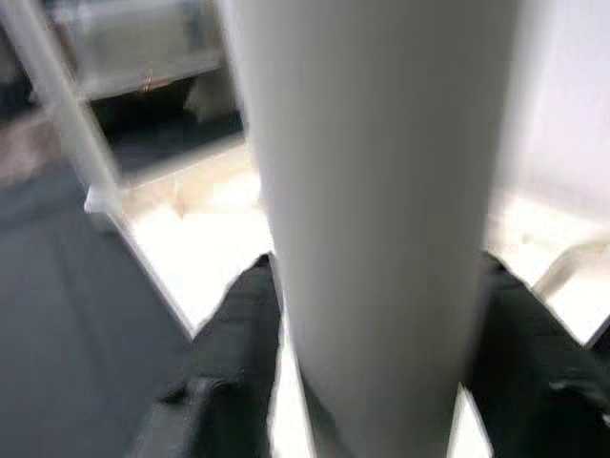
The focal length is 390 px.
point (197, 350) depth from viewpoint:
2.5 in.
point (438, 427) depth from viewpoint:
2.8 in.
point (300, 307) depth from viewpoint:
2.4 in.
